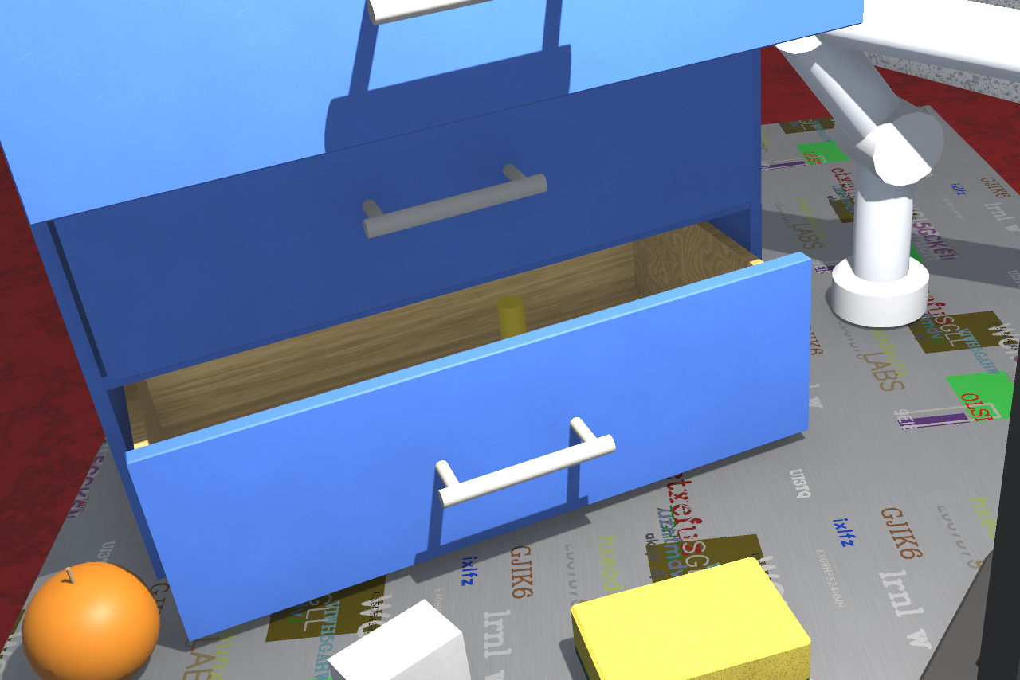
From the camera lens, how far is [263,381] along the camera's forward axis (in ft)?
2.907

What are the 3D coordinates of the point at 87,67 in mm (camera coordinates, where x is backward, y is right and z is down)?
(-473, -173, -112)

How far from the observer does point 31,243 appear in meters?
3.100

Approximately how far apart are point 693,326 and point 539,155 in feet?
0.457

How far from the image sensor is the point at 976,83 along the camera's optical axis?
3.231m

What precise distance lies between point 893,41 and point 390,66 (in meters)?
0.377

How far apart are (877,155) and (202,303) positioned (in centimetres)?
47.8

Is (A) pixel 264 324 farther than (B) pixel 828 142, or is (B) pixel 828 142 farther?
(B) pixel 828 142

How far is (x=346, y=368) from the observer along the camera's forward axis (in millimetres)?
907

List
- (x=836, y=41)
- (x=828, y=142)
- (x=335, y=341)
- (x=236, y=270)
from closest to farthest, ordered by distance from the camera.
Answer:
(x=236, y=270) < (x=836, y=41) < (x=335, y=341) < (x=828, y=142)

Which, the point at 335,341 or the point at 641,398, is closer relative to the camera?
the point at 641,398

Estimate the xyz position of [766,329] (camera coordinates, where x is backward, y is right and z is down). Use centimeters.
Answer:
(-72.5, 16.1, -0.7)

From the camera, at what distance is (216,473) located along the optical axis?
24.75 inches

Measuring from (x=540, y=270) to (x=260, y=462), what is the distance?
1.179 ft

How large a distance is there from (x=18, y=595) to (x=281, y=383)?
120.2 cm

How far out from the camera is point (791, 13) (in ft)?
1.907

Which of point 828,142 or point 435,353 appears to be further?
point 828,142

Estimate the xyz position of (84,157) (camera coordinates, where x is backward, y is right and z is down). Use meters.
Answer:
(-0.488, -0.180, -0.077)

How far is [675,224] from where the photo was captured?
76.2 cm

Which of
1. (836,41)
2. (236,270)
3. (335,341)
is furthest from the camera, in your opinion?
(335,341)

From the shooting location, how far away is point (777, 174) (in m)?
1.167

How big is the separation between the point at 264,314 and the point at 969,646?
0.426 metres

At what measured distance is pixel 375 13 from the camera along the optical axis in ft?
1.543
